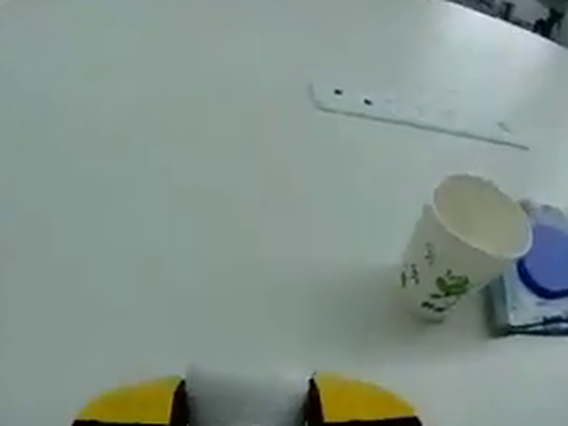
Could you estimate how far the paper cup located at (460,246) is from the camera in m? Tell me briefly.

Depth: 0.221 meters.

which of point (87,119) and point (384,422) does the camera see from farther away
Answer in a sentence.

That would be point (87,119).

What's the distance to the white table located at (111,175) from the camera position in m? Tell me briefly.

0.306 meters from the camera.

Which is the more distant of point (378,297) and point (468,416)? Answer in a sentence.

I think point (378,297).

